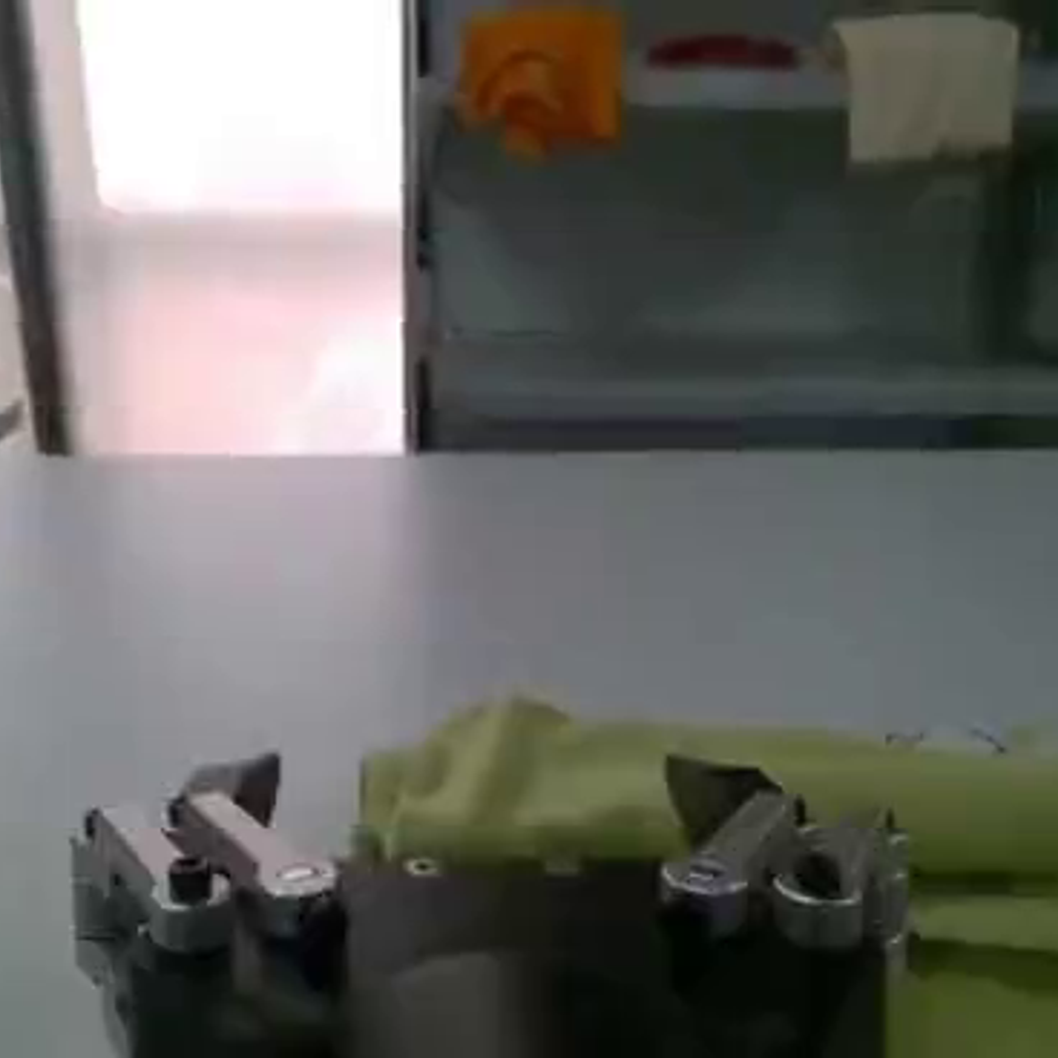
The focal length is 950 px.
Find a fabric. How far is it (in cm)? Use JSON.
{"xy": [935, 64], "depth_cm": 107.5}
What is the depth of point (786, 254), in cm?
149.9
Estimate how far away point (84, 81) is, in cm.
161.4
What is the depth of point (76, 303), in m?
1.737
